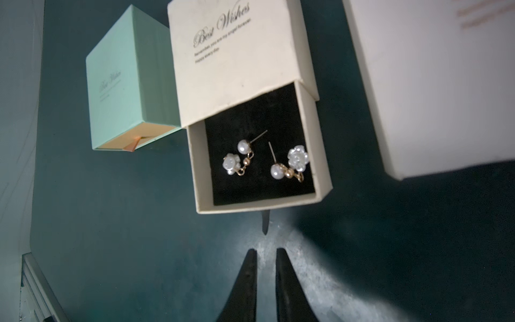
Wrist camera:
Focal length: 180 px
1. How does the arm need to move the fingertips, in the gripper frame, to reach the cream cardboard drawer-style box at 240,47, in mm? Roughly is fine.
left 15, up 95, forward 49
2. Is the fingertip distance to the plain white box at 435,50 shorter than 160 mm? Reply YES or NO.
YES
3. Must the end effector translate rightward to align with the mint-green square box at 129,63? Reply YES or NO.
NO
4. What's the image-vertical offset of the mint-green square box at 129,63 from the gripper's line in the wrist camera, in mm? Roughly is fine.
up 88
5. What's the remaining forward stroke to the mint-green square box at 129,63, in mm? Roughly is fine.
105
